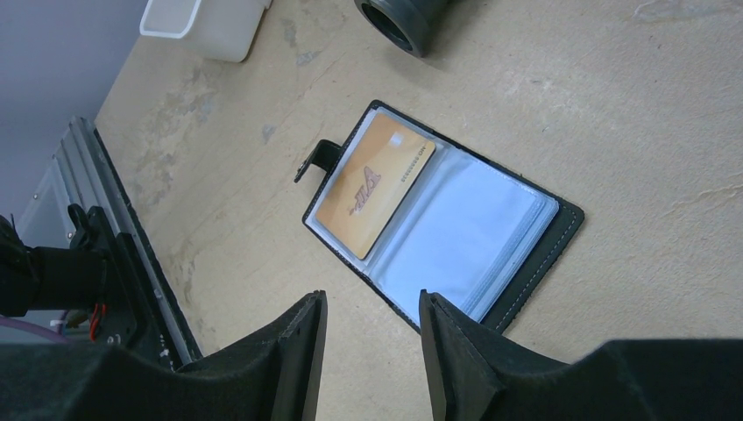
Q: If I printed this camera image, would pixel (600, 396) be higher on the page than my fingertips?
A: no
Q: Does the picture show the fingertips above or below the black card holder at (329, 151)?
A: below
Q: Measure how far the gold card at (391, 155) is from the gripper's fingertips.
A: 11.8 cm
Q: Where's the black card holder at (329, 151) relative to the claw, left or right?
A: left
